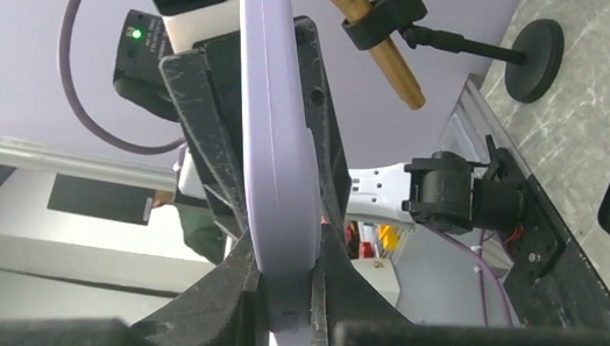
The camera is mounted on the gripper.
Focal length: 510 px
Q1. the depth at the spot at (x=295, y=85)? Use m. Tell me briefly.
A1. Around 0.103 m.

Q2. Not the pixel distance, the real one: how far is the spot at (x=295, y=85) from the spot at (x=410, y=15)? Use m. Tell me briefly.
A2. About 0.538 m, straight-line.

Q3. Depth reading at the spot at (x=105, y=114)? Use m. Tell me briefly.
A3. Roughly 0.870 m.

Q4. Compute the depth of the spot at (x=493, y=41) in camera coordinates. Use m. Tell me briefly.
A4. Depth: 0.798 m.

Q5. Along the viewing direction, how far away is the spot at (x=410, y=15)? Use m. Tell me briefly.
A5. Close to 0.597 m.

